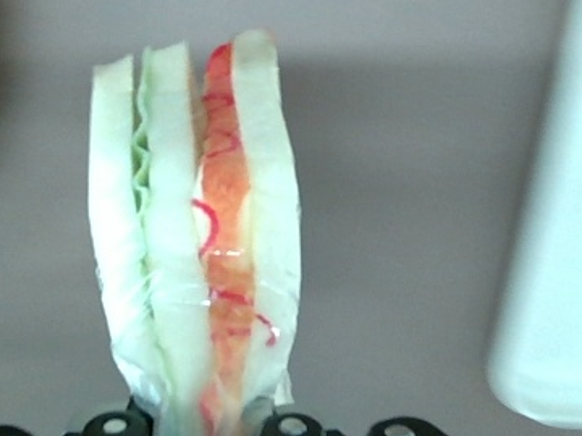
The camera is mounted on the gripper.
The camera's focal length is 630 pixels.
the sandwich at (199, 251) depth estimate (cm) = 13.5
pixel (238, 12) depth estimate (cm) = 27.0
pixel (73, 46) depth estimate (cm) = 27.1
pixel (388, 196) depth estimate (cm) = 30.8
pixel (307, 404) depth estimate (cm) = 35.6
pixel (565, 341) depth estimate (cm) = 34.3
